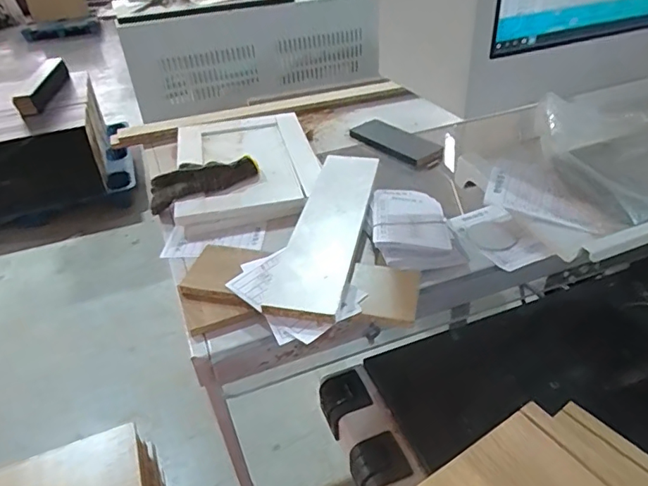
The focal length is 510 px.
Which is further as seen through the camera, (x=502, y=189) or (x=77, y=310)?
(x=77, y=310)

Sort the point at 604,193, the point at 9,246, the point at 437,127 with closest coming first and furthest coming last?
the point at 604,193
the point at 437,127
the point at 9,246

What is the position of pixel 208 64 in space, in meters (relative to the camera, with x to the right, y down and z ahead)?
(-0.557, -0.864, 2.451)

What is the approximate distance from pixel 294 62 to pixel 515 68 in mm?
2065

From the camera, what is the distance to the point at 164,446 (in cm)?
169.7

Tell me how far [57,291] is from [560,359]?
7.274 ft

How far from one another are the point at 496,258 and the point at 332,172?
28.9 cm

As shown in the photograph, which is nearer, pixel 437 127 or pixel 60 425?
pixel 437 127

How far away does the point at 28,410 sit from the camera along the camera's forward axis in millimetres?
1844

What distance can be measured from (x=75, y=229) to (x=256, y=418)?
1.63 meters

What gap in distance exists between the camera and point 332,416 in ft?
2.17

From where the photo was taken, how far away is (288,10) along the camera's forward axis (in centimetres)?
214.0

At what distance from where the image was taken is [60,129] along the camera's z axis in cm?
248.6

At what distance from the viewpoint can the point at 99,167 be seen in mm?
2688

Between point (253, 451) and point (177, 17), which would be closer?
point (253, 451)

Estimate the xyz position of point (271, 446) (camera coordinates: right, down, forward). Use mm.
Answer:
(-168, 655, 1626)

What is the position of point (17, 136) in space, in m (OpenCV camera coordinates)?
(-1.475, -0.511, 2.440)

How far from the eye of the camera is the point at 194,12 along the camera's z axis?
2.04m

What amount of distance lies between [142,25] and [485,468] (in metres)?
2.23

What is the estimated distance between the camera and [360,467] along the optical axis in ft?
1.94

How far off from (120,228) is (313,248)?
2.33 metres

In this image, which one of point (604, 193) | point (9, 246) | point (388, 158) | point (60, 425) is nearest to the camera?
point (604, 193)

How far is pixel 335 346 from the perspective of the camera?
64.8 cm
